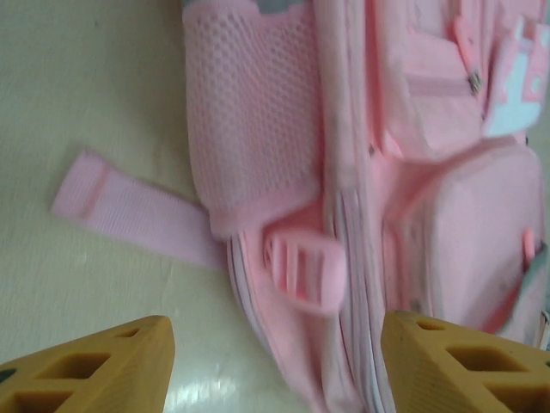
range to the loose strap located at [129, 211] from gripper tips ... 83mm
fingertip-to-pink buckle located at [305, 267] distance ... 44mm
